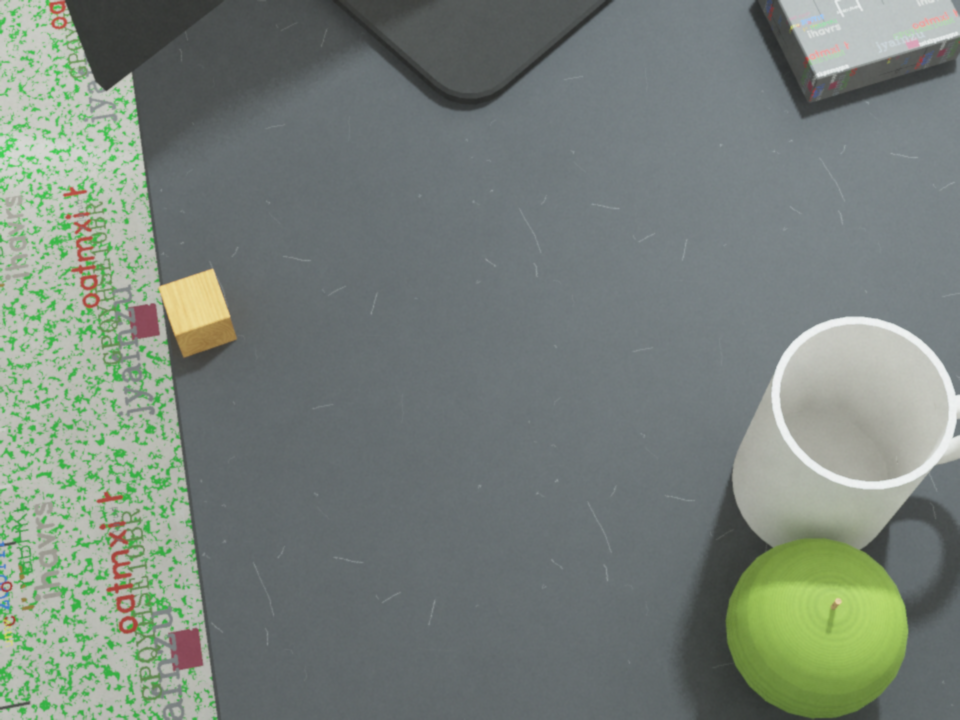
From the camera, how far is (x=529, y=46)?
0.882 meters

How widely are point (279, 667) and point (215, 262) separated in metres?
0.214

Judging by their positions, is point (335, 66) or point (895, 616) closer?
point (895, 616)

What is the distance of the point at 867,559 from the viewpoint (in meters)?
0.721

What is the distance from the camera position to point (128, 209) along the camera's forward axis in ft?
5.426

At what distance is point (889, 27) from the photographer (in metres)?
0.872

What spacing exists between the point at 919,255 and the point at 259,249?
343mm

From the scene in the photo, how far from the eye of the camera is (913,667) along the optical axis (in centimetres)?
76.4

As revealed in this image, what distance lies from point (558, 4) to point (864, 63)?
0.168 metres

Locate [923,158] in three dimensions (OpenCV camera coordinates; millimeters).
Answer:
(237, -108, 870)

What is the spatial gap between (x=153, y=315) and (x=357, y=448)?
33.55 inches

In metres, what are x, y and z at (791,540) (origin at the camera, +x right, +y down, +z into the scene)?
(0.146, 0.085, 0.765)

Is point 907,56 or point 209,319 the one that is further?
point 907,56

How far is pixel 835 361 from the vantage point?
2.462ft

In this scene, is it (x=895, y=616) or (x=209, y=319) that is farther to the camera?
(x=209, y=319)

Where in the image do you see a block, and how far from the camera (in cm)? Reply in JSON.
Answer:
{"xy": [197, 313], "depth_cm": 79.9}

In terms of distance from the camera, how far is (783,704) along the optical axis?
0.716 meters

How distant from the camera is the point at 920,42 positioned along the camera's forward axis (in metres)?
0.868
